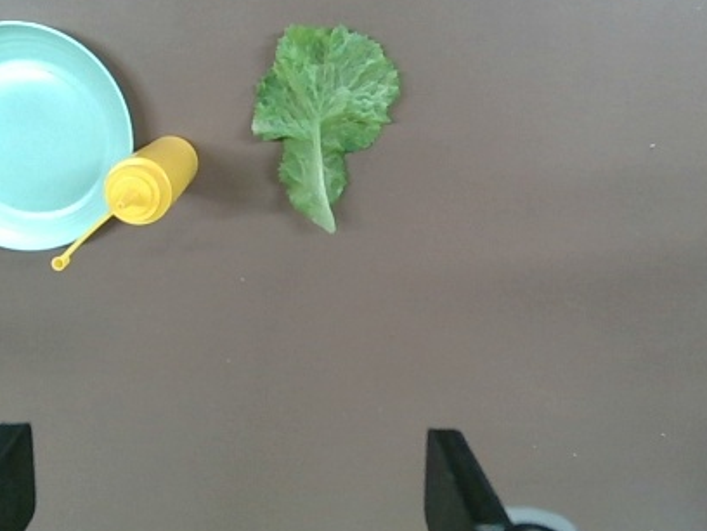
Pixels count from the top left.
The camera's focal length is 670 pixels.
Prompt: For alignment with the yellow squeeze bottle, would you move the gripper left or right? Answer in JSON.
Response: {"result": "left"}

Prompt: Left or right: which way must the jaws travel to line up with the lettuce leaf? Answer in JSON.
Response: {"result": "right"}

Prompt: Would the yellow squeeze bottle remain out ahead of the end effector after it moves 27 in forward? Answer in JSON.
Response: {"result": false}

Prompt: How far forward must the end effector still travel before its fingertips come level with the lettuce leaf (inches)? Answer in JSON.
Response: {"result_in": 16.4}

